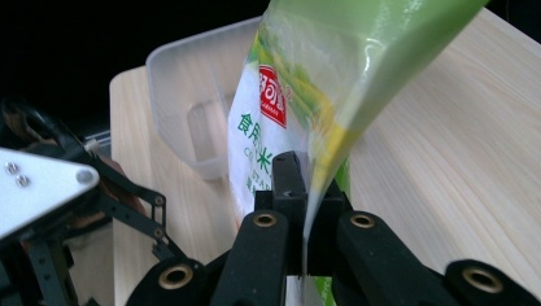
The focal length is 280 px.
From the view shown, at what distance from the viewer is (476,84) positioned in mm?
366

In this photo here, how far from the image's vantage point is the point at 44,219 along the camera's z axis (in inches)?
6.14

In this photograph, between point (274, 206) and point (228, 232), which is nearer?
point (274, 206)

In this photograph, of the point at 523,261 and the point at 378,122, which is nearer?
the point at 523,261

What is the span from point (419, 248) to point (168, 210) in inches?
10.15

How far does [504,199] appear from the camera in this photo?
11.07 inches

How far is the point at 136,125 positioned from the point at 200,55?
134mm

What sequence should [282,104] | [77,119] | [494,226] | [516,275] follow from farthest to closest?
[77,119], [494,226], [516,275], [282,104]

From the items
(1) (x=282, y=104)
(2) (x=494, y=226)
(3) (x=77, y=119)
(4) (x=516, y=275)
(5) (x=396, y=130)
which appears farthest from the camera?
(3) (x=77, y=119)

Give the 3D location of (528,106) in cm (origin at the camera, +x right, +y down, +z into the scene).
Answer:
(30.9, -5.5, 33.9)

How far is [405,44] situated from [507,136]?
0.352 meters

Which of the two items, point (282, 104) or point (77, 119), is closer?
point (282, 104)

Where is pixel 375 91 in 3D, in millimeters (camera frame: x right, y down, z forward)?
(25, -15, 67)

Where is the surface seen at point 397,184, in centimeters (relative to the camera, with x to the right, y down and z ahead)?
(13.5, 3.4, 30.1)

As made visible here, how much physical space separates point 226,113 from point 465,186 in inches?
11.35

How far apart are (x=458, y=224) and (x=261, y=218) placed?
10.86 inches

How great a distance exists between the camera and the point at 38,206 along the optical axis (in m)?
0.145

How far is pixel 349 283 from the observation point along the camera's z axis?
0.228 ft

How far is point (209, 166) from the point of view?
0.284 m

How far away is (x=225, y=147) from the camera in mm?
349

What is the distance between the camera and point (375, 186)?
0.302 metres

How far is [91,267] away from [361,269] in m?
0.414

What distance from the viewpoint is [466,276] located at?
54 mm
